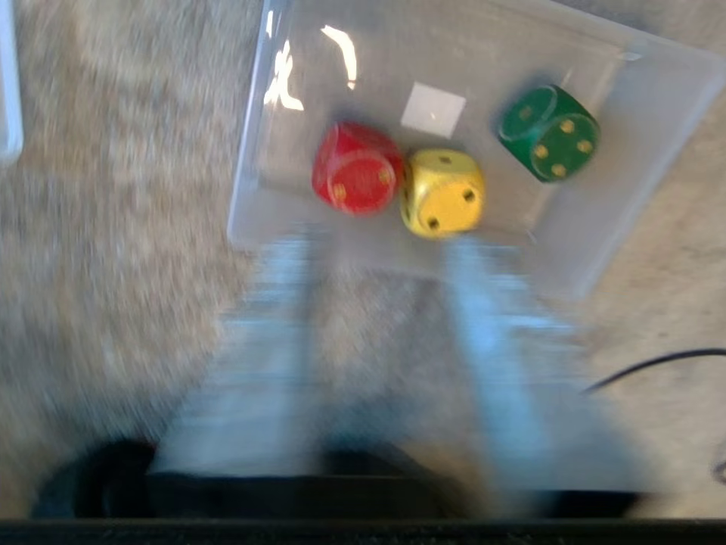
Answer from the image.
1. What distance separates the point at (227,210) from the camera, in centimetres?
36.8
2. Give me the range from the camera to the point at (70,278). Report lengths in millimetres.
378
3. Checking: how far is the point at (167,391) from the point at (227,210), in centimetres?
20.3
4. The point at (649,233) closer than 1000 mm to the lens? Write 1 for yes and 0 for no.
1
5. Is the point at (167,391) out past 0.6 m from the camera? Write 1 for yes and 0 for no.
0
